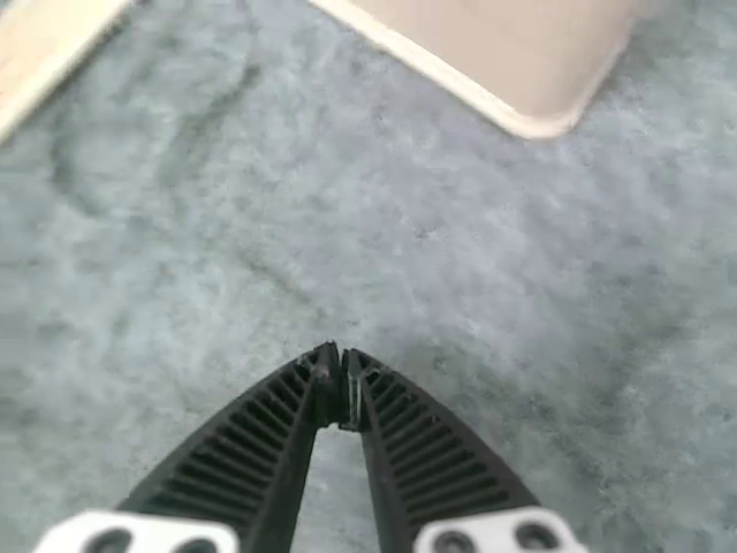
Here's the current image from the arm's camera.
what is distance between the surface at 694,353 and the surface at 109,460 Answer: Around 7.1 inches
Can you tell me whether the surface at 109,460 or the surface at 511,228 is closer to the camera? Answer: The surface at 109,460
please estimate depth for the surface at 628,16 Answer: Around 5.5 inches
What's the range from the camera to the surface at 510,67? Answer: Around 6.7 inches
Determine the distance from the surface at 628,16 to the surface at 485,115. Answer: Around 2.3 inches
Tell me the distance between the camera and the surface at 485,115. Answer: Around 7.4 inches
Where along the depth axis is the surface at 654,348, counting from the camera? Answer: Around 6.7 inches
